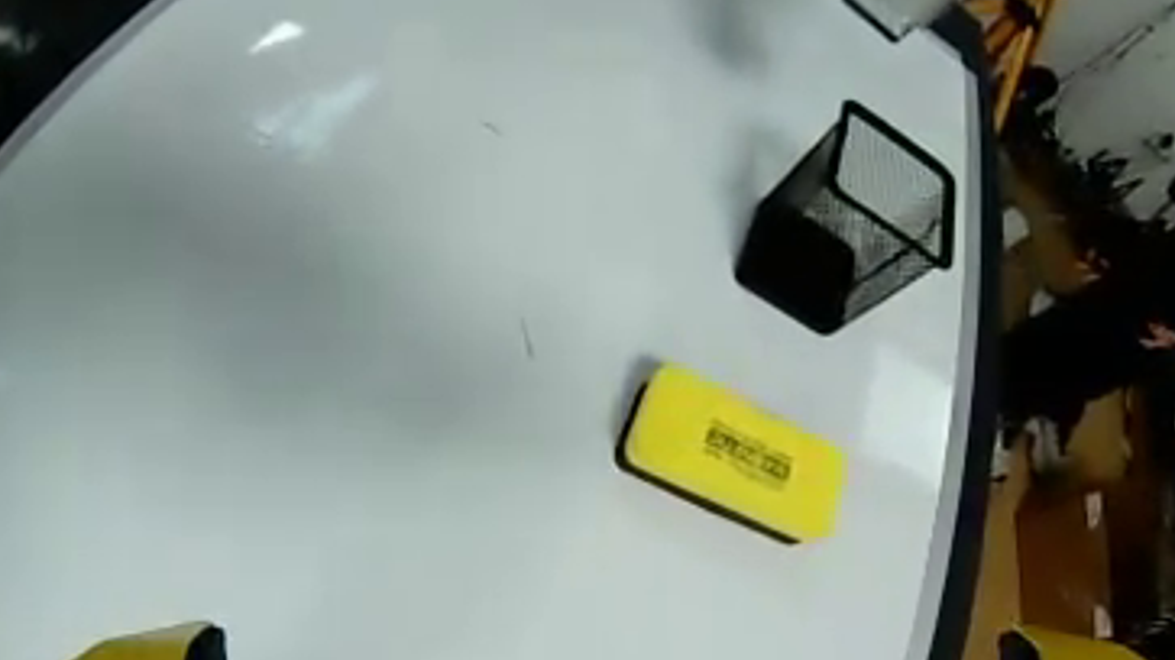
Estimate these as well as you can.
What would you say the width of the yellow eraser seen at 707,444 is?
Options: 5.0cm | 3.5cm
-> 5.0cm
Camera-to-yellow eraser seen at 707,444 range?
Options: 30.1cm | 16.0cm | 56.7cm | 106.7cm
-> 30.1cm
